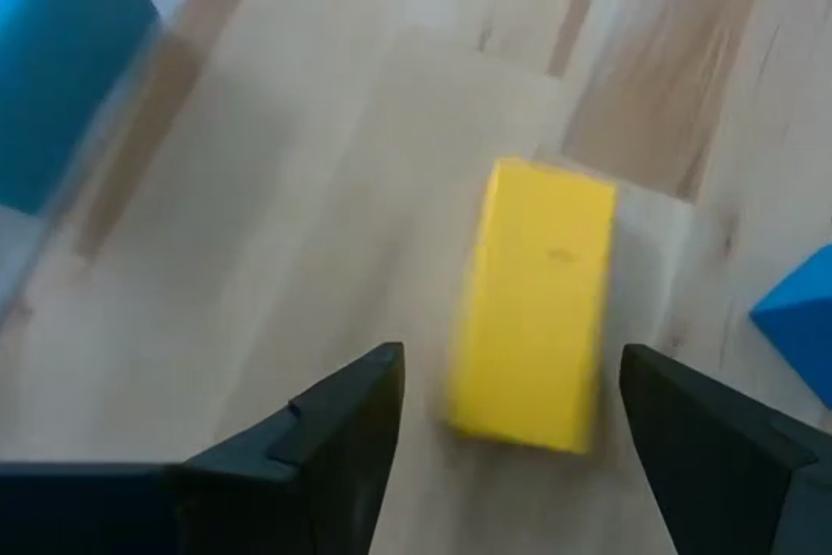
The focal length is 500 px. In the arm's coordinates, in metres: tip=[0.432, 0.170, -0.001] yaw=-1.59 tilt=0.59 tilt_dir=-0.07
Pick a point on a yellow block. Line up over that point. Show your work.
Yellow block: pixel (526, 352)
Going straight down, the gripper lands at: (522, 369)
Error right in the image ≈ 0.000 m
Error up in the image ≈ 0.003 m
Image right, in the arm's axes = (cos(yaw), sin(yaw)) = (cos(-1.59), sin(-1.59)) = (-0.019, -1.000)
Image up, in the arm's axes = (-sin(yaw), cos(yaw)) = (1.000, -0.019)
Move = error right × image right + error up × image up = 0.000 × (-0.019, -1.000) + 0.003 × (1.000, -0.019) = (0.003, 0.000) m
New position = tip + move = (0.432, 0.170) + (0.003, 0.000) = (0.435, 0.170) m
Length of the move = √(0.003² + 0.000²) = 0.003 m
Lined up before the move (within 0.02 m)? 0.003 < 0.02, so yes
